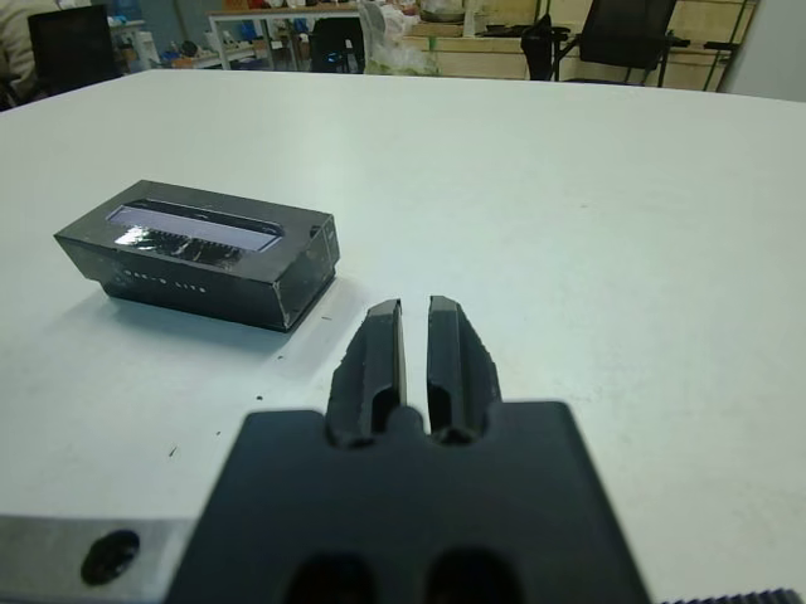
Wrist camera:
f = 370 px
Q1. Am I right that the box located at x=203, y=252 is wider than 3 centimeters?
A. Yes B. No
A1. A

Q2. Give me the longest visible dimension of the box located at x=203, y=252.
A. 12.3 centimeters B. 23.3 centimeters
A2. A

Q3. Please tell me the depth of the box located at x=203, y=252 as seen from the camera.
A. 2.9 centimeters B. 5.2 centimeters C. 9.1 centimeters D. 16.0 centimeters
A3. D

